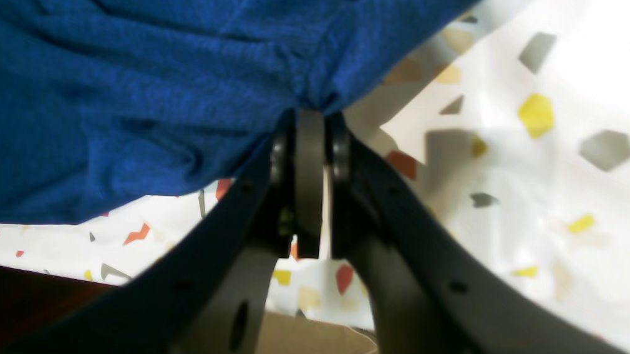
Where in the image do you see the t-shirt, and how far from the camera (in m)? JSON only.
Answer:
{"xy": [105, 65], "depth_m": 0.143}

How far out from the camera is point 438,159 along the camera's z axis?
0.424 feet

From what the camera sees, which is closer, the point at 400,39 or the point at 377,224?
the point at 377,224

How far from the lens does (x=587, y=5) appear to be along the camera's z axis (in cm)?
9.8

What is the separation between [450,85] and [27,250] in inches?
11.18

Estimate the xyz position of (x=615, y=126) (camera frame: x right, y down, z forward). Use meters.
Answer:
(0.096, -0.016, 0.107)

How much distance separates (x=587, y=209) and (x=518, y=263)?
3.1cm

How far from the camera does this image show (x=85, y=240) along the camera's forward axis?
8.46 inches

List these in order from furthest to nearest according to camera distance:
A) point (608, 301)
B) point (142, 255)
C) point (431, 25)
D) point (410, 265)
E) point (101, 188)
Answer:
point (142, 255) → point (101, 188) → point (608, 301) → point (431, 25) → point (410, 265)

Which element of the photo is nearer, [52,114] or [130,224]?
[52,114]

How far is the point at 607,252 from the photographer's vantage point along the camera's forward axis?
11.9 centimetres

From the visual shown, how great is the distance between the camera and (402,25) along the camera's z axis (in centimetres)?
9.9

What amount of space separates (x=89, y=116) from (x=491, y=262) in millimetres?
185

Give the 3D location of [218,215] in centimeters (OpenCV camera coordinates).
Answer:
(-2.1, 0.9, 7.6)

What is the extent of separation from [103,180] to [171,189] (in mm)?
35

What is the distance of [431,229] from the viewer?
0.071m

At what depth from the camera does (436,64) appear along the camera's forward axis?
118 millimetres

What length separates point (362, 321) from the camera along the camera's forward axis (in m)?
0.153
